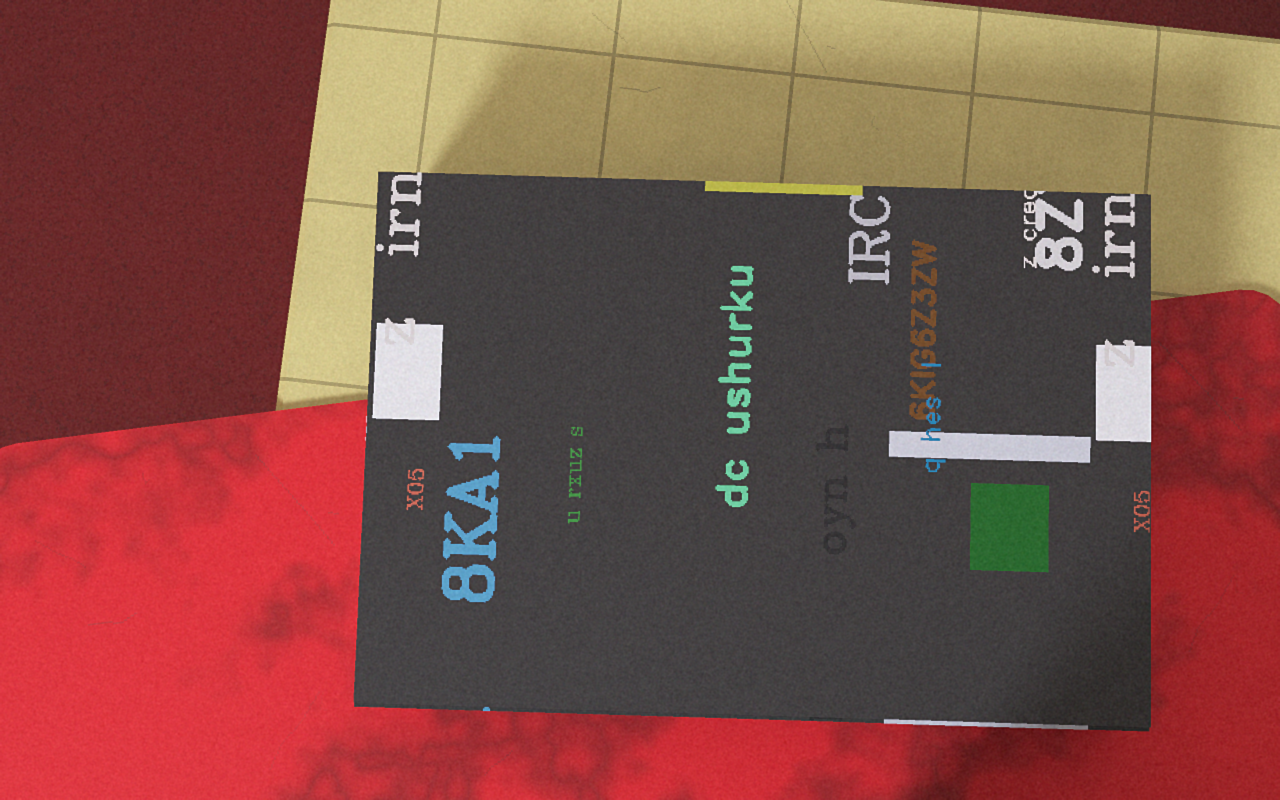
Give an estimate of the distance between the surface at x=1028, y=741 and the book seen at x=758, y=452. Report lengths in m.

It's about 0.103 meters.

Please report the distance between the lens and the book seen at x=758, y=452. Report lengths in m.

Estimated at 0.406 meters.

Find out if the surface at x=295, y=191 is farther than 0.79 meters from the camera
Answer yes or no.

Yes

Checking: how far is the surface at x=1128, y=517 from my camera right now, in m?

Around 0.405 meters.

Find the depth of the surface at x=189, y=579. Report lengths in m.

Around 0.436 meters.

